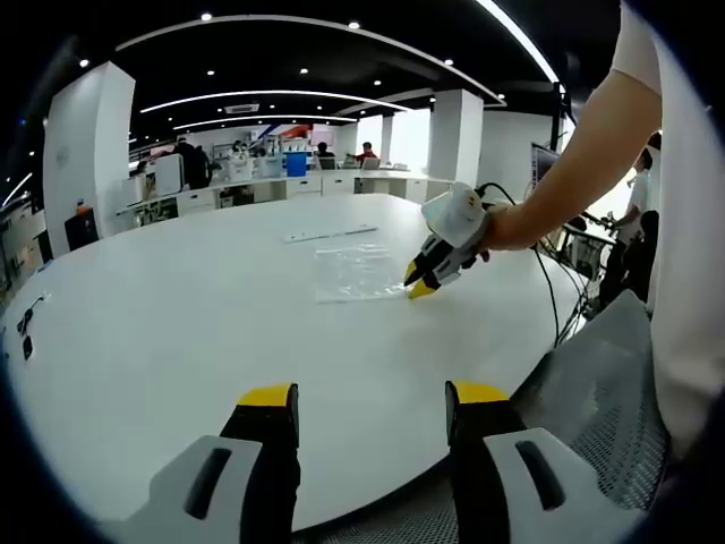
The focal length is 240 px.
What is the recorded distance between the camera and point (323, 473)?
0.481 ft

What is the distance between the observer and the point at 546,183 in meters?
0.23

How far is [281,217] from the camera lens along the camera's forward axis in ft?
2.69

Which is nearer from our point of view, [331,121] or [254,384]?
[254,384]

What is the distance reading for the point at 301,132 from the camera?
5.92 m

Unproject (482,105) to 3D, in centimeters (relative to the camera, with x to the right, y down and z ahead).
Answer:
(226.5, -329.7, 354.6)

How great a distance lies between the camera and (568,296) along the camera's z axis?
17.02 inches

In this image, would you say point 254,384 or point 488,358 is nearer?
point 254,384

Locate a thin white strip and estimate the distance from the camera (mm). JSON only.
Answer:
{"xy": [329, 235], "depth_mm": 659}

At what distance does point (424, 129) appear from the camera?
190.44 inches

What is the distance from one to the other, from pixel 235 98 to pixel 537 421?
22.595ft

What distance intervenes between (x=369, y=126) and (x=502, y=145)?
3650 mm

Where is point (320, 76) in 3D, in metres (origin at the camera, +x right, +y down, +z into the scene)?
(-1.009, -4.037, 3.682)

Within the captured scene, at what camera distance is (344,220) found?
80.7cm

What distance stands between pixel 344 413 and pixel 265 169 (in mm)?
2829

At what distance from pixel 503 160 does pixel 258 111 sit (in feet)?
21.09

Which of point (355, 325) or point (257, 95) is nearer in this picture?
point (355, 325)

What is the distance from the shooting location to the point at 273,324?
317 mm

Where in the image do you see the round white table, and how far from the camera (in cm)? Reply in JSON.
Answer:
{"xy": [170, 306], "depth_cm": 31.2}

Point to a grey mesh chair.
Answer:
[600,385]

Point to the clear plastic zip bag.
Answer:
(357, 272)
